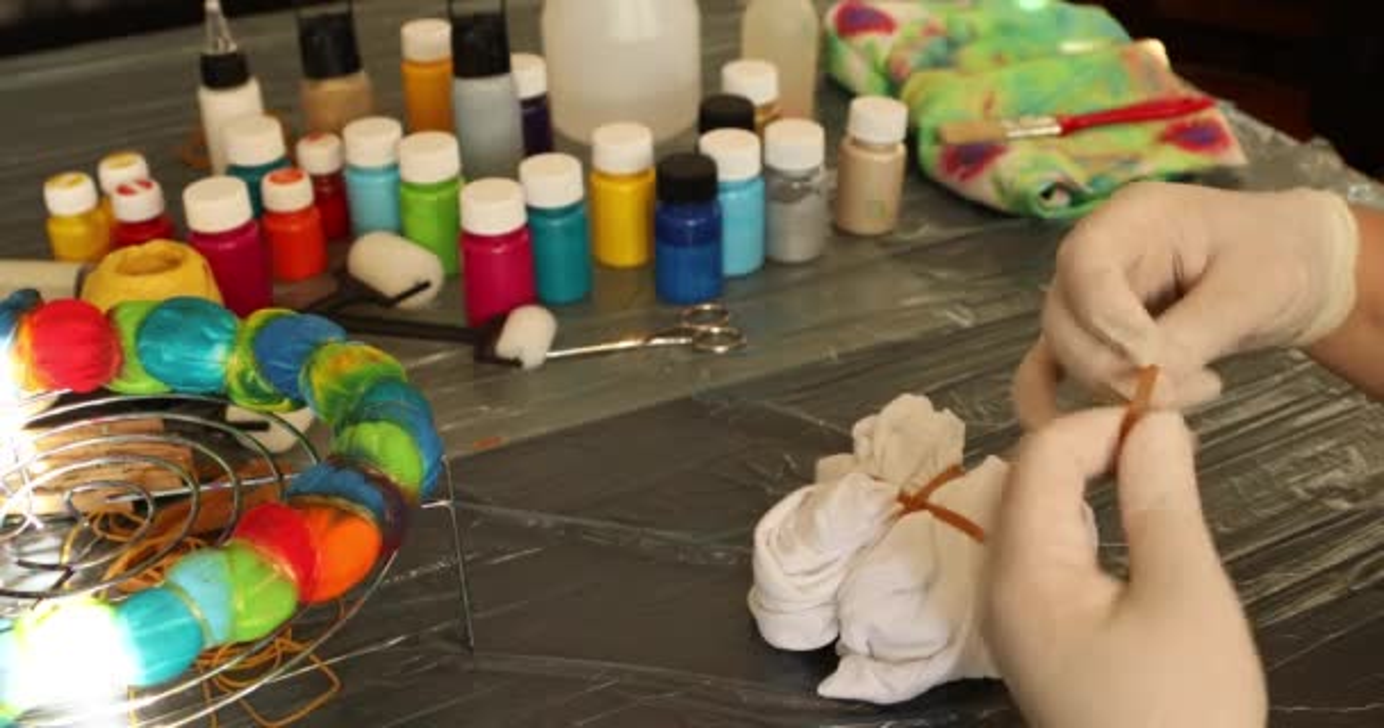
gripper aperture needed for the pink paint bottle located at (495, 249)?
about 3.4 cm
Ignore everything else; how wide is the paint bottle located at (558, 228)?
about 2.9 cm
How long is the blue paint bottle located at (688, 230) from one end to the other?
about 7.4 cm
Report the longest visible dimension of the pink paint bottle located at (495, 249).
about 6.7 cm
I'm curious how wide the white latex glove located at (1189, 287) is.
about 9.3 cm
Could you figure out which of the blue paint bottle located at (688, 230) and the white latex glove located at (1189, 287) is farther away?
the blue paint bottle
